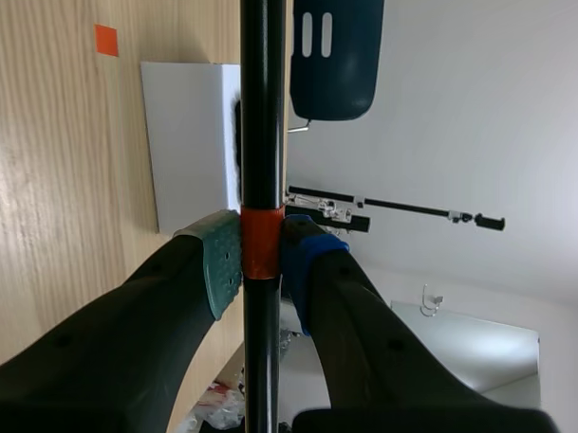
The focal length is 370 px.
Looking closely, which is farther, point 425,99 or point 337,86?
point 425,99

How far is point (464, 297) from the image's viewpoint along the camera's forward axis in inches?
94.59

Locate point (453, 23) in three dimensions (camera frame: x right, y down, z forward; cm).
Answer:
(48.3, -57.1, 107.2)

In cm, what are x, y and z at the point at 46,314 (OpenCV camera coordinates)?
(-16.7, 6.7, 25.6)

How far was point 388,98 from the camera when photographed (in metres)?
1.357

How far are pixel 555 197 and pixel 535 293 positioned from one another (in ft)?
3.230

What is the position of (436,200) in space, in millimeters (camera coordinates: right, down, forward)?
(705, -78, 1764)

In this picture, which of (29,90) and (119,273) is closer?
(29,90)

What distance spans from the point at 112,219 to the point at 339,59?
0.889 m

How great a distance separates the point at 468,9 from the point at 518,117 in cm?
44.3

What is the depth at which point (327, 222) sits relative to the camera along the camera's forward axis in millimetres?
2043

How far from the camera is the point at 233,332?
22.50 inches

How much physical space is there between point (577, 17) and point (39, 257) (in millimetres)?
1308

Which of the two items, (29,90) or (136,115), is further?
(136,115)

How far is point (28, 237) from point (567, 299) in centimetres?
274.2

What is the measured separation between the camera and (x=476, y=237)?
6.327 feet

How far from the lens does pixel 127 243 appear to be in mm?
321

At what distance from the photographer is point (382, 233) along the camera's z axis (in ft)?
7.136

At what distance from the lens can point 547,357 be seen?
7.071ft

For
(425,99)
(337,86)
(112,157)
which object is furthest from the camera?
(425,99)

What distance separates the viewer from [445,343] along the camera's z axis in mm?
2496

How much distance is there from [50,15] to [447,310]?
254.9cm

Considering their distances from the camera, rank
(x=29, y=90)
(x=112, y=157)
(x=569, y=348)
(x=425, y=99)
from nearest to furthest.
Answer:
1. (x=29, y=90)
2. (x=112, y=157)
3. (x=425, y=99)
4. (x=569, y=348)
